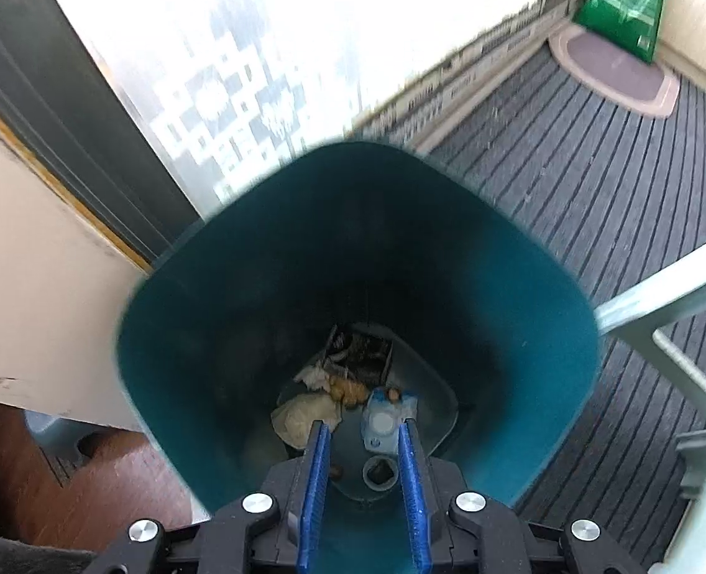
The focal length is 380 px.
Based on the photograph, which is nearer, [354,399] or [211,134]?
[211,134]

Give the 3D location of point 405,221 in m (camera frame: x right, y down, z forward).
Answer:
(0.038, -0.049, 0.279)

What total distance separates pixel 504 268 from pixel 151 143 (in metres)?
0.26

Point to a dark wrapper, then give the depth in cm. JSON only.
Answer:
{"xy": [358, 347], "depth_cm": 43.4}

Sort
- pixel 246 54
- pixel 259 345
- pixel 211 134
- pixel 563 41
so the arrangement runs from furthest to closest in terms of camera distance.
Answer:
1. pixel 563 41
2. pixel 259 345
3. pixel 211 134
4. pixel 246 54

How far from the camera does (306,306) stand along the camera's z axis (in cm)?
37.3

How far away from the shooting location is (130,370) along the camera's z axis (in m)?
0.19

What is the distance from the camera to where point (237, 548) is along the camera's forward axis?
5.8 centimetres

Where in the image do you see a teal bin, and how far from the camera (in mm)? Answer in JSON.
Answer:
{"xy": [240, 285], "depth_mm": 276}

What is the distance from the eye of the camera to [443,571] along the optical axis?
0.06 meters

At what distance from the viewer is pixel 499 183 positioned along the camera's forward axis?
1.848 feet

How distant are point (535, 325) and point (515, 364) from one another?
0.06 m

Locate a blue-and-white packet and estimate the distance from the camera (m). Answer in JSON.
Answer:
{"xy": [383, 419], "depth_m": 0.402}

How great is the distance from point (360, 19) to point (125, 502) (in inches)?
32.34

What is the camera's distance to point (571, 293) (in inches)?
7.37

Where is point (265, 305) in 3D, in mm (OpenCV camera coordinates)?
(-74, 15, 319)

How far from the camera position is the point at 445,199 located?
0.23 meters

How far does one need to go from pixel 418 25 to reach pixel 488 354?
0.40 m

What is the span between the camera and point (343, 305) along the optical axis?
16.40 inches

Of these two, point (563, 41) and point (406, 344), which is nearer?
point (406, 344)
